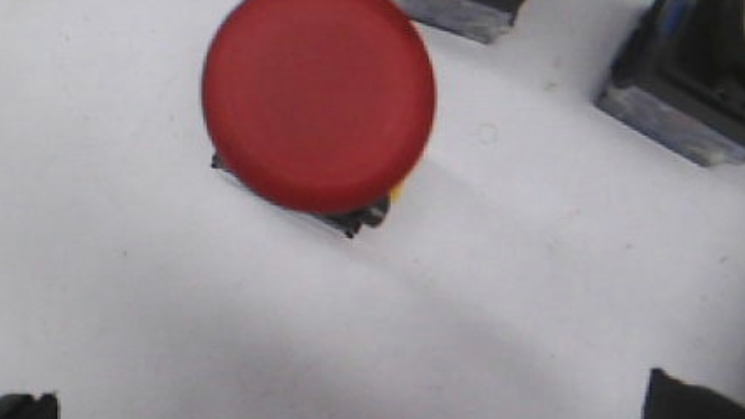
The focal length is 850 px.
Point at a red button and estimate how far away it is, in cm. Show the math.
Pixel: (316, 72)
Endpoints: (203, 71), (433, 117)
Apparent size = sqrt((433 - 203)^2 + (117 - 71)^2) = 235 px
True size ≈ 3.8 cm
Depth = focal length * true size / apparent size = 850 * 3.8 / 235 = 13.7 cm
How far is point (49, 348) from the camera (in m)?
0.20
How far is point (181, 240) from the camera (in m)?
0.21
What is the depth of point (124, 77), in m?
0.21
